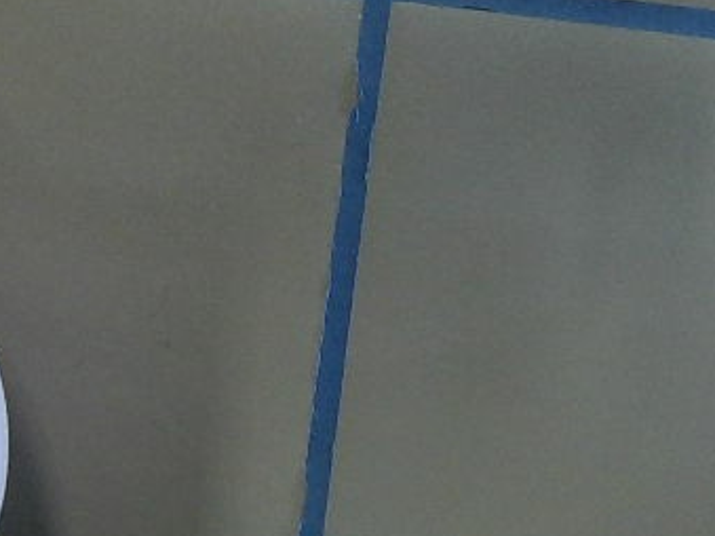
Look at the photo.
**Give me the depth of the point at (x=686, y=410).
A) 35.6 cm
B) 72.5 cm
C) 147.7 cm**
A

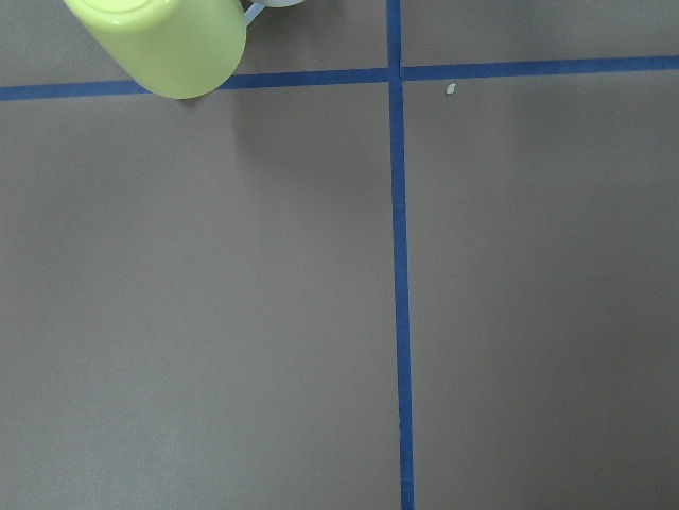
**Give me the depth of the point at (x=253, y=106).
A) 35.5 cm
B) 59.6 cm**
A

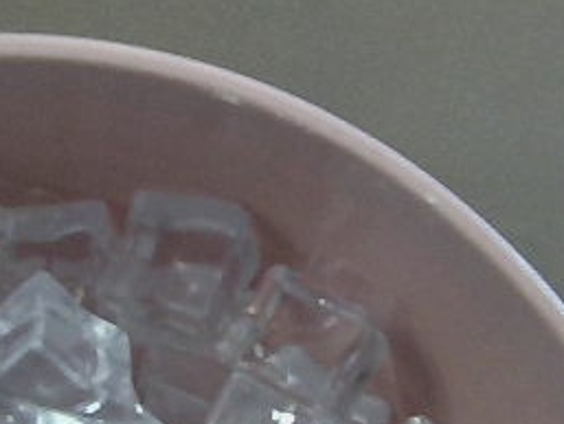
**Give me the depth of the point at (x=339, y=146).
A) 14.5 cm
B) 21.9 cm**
A

